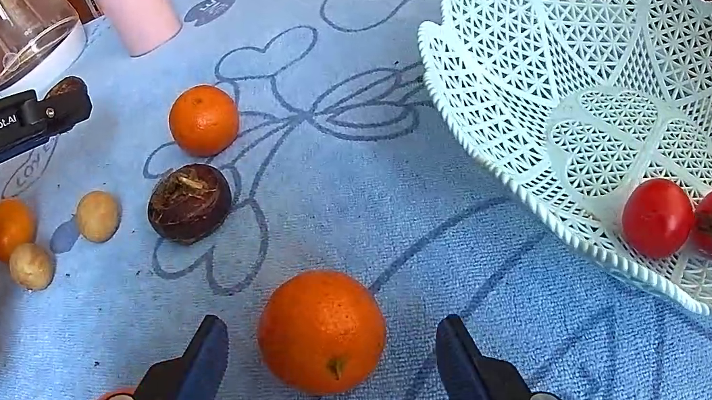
If the camera rolled a half turn around its lens axis, which side of the image would the pale blue lattice basket at pixel [582, 82] be on, right or left?
left
Which way should a virtual pan shift the view, left or right, so that the pale blue lattice basket at pixel [582, 82] drifts toward the centre?
right
